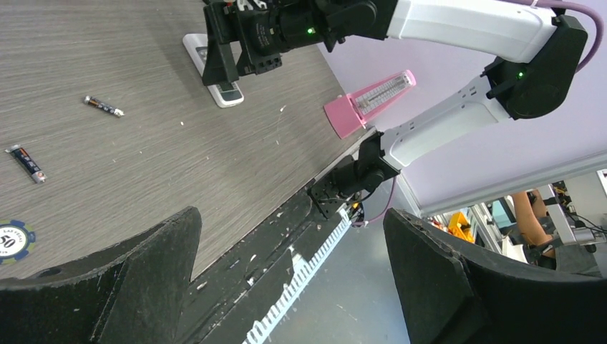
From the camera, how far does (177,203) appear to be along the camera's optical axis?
0.405 m

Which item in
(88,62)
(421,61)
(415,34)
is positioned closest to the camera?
(415,34)

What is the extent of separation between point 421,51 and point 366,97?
0.200m

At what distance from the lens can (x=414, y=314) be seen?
4.34 inches

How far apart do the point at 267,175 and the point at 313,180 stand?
117 millimetres

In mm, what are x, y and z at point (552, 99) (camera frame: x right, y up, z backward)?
(314, 93, -386)

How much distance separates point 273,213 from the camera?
1.701 feet

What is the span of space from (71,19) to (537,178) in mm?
938

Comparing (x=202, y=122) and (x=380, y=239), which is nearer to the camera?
(x=202, y=122)

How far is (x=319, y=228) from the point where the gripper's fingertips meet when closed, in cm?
43.9

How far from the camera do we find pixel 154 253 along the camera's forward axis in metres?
0.094

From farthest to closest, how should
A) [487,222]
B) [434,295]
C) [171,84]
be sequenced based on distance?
[487,222] → [171,84] → [434,295]

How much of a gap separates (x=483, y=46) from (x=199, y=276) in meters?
0.450

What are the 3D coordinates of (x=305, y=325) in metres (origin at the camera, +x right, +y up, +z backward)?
(0.003, -0.237, -0.477)

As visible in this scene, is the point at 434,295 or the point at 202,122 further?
the point at 202,122

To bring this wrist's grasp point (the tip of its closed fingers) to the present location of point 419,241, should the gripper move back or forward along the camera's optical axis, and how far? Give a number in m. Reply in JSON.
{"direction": "back", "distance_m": 0.044}

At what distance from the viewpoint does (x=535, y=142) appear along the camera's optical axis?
28.24 inches

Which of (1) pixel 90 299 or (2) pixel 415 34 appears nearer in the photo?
(1) pixel 90 299

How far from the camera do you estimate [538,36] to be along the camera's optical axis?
0.347 meters

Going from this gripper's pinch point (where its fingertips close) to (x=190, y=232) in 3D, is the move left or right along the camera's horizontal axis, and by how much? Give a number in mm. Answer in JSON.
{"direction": "left", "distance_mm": 43}

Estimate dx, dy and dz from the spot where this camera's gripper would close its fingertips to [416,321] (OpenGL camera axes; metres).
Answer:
(0.043, -0.035, 0.040)

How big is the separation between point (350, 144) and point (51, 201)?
60.3cm

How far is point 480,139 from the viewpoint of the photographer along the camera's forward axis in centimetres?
77.2

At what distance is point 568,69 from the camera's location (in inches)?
14.02

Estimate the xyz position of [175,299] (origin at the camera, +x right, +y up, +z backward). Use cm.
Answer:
(-4.6, -4.6, -11.1)

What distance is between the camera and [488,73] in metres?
0.435

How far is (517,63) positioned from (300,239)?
401 mm
